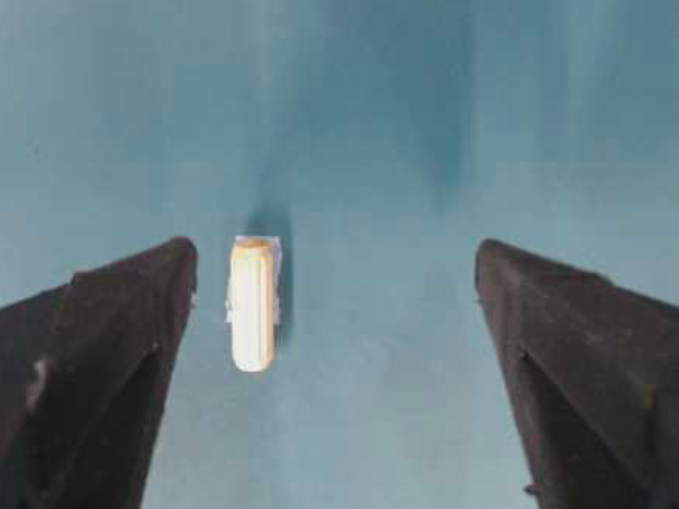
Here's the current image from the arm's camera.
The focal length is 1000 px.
Give the pixel coordinates of the table.
Answer: (446, 26)
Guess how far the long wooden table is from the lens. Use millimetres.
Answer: This photo doesn't show any long wooden table.
What's the z-distance of the spot at (588, 431) from the camera (millimetres)?
Answer: 125mm
